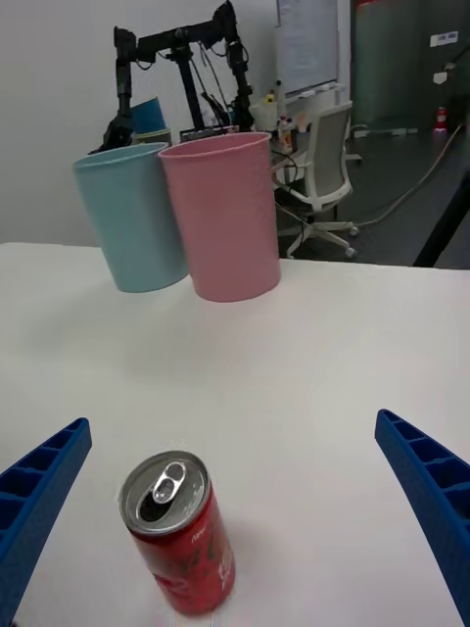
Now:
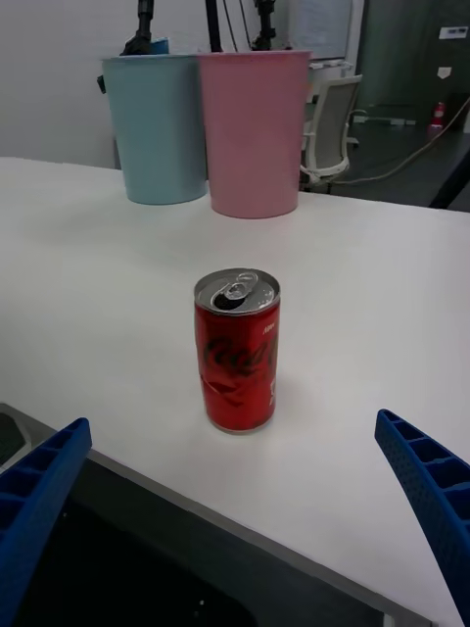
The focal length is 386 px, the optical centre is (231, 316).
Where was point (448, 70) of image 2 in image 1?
[444, 75]
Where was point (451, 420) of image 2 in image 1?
[432, 587]
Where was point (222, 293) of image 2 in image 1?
[150, 493]
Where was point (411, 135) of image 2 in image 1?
[415, 143]
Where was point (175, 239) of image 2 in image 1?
[155, 337]
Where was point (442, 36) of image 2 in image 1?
[432, 44]
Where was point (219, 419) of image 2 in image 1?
[174, 605]
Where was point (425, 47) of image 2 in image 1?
[417, 57]
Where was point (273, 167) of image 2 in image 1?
[247, 250]
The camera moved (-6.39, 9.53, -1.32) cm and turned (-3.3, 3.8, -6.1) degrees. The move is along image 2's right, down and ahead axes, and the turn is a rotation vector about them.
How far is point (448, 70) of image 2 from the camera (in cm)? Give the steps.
Same point in image 1: (444, 75)
Lens distortion: too large to triangulate
Estimated depth ≈ 546.8 cm
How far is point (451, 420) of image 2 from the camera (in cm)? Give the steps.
Same point in image 1: (432, 587)
Lens distortion: too large to triangulate
Estimated depth ≈ 27.2 cm
